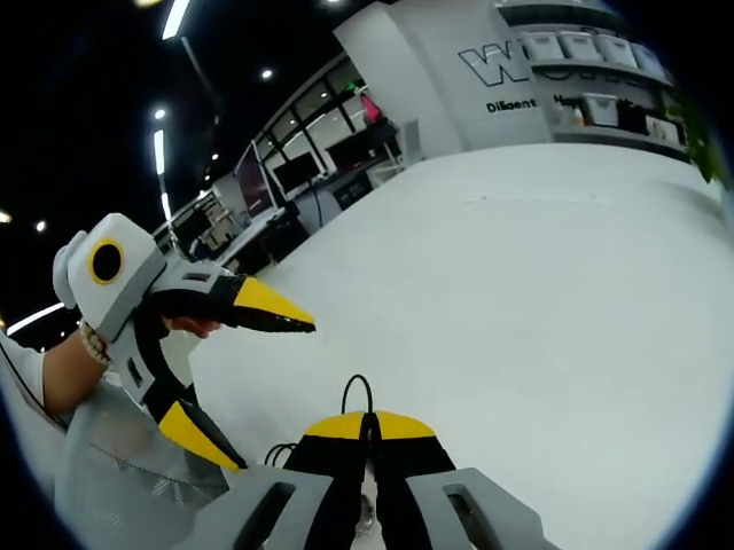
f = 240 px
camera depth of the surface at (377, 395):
19.5 cm.
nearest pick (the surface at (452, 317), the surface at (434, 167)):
The surface at (452, 317).
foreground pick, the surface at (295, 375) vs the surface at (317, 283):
The surface at (295, 375).
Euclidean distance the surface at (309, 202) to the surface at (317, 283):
181.2 cm.
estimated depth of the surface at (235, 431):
21.8 cm.
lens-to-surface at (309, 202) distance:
200.0 cm.
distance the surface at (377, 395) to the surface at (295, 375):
11.2 cm.
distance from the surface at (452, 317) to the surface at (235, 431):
27.6 cm.
